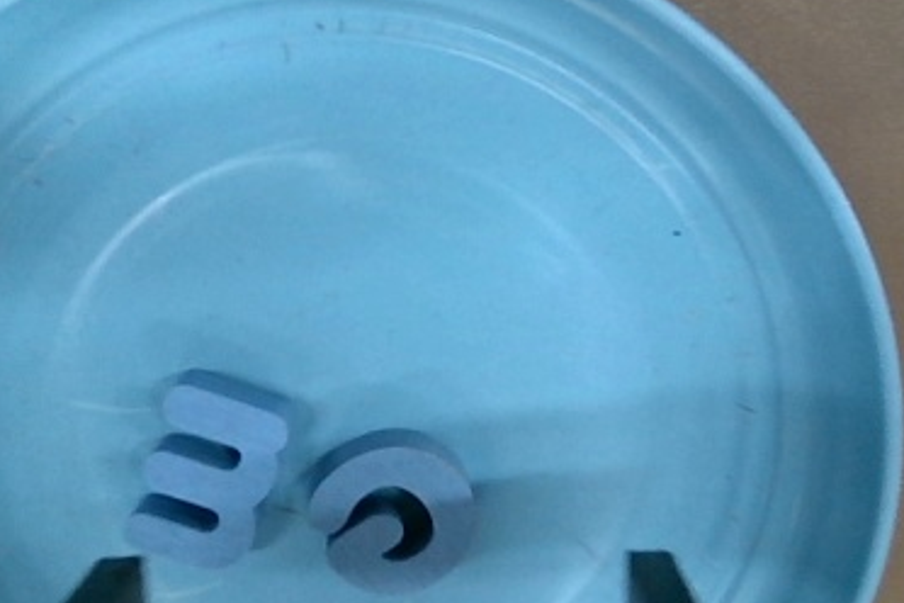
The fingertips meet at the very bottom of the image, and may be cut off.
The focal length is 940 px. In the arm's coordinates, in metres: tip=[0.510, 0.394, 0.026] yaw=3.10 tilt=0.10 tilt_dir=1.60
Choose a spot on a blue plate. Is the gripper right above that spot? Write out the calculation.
Blue plate: pixel (385, 161)
Where the gripper would land: (389, 536)
Offset right in the picture ≈ 0.000 m
Offset up in the picture ≈ 0.071 m
Picture right, in the arm's axes = (cos(yaw), sin(yaw)) = (cos(3.10), sin(3.10)) = (-0.999, 0.042)
Picture up, in the arm's axes = (-sin(yaw), cos(yaw)) = (-0.042, -0.999)
Move = offset right × picture right + offset up × picture up = 0.000 × (-0.999, 0.042) + 0.071 × (-0.042, -0.999) = (-0.003, -0.071) m
Goal = tip + move = (0.510, 0.394) + (-0.003, -0.071) = (0.507, 0.323) m
Length of the move = √((-0.003)² + (-0.071)²) = 0.071 m
Lined up (within 0.02 m)? 0.071 ≥ 0.02, so no
